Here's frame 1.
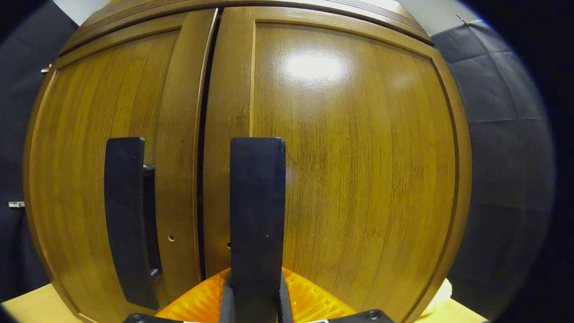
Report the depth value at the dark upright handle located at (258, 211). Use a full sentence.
The camera is separated from the dark upright handle located at (258, 211) by 9.2cm.
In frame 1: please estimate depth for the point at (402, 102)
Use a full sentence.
In camera coordinates, the point at (402, 102) has a depth of 15.3cm.
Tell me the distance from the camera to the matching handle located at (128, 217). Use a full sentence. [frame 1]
The photo places the matching handle located at (128, 217) at a depth of 8.2cm.
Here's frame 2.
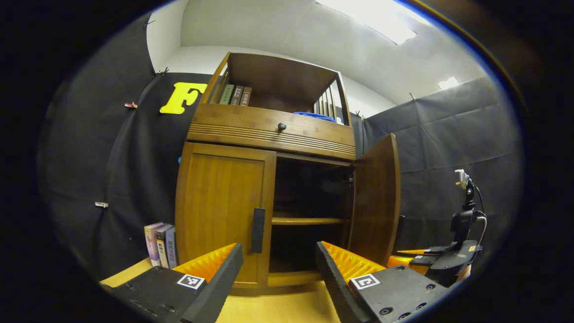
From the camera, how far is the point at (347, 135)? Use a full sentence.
The z-distance from the camera to the point at (347, 135) is 54.6cm.
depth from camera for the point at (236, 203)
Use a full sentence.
From where the picture was taken, the point at (236, 203) is about 40.4cm away.
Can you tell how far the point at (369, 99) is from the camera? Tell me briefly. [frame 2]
The point at (369, 99) lies at roughly 208.5cm from the camera.
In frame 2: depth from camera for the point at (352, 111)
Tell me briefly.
The scene depth at the point at (352, 111) is 158.9cm.
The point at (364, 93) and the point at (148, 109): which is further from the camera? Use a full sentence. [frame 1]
Of the point at (364, 93) and the point at (148, 109), the one sitting further away is the point at (364, 93).
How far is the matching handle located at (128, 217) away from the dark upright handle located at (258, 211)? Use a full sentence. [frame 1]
A straight line from the matching handle located at (128, 217) to the dark upright handle located at (258, 211) would be 7.4cm long.
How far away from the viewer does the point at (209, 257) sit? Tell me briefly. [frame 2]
The point at (209, 257) sits 9.8cm from the camera.
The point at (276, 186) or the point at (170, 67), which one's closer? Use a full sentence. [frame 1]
Comparing the point at (170, 67) with the point at (276, 186), the nearer to the camera is the point at (276, 186).
